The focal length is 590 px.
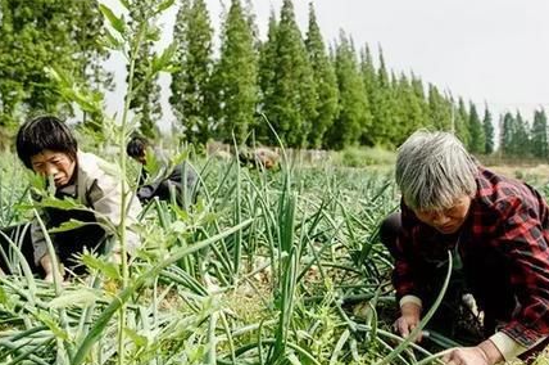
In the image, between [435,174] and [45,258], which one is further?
[45,258]

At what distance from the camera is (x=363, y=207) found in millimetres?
2798

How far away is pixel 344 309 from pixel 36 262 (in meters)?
1.33

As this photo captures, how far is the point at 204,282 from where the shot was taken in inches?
73.2

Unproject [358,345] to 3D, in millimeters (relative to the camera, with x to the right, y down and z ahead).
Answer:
(229, 441, 1610)

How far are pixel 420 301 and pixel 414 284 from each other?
0.06 m

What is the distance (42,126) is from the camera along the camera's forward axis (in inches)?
88.8

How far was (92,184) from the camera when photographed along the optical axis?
242 centimetres

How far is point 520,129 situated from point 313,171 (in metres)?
59.9

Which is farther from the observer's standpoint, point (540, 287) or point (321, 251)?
point (321, 251)

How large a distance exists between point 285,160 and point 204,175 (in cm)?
82

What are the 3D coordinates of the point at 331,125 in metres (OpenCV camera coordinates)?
(2.77, -2.76, 28.78)

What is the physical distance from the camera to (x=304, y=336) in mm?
1369

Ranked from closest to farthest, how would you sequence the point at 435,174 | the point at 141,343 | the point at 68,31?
the point at 141,343 → the point at 435,174 → the point at 68,31

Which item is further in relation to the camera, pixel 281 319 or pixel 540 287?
pixel 540 287

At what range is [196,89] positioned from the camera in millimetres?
22668

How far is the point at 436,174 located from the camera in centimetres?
147

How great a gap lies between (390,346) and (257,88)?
2354 centimetres

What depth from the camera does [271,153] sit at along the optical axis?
3.83 metres

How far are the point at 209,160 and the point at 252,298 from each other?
0.82 m

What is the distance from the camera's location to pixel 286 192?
176 cm

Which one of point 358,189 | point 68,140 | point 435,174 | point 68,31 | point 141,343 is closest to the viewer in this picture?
point 141,343

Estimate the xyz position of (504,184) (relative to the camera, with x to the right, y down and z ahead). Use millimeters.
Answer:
(642, 5, 1652)
